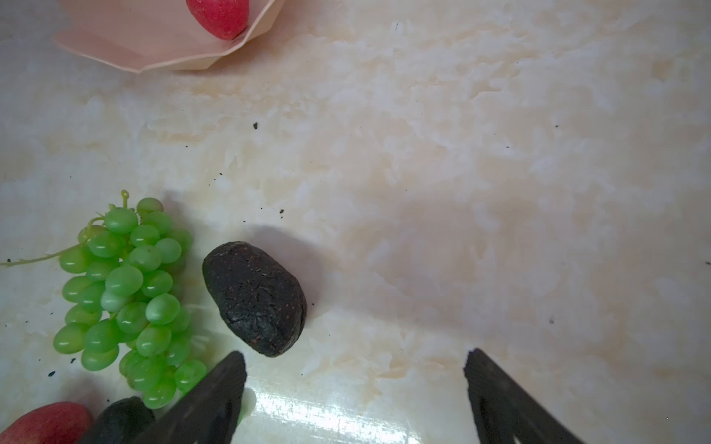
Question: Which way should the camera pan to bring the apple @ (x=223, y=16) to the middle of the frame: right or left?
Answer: Left.

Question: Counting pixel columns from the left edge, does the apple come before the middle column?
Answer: Yes.

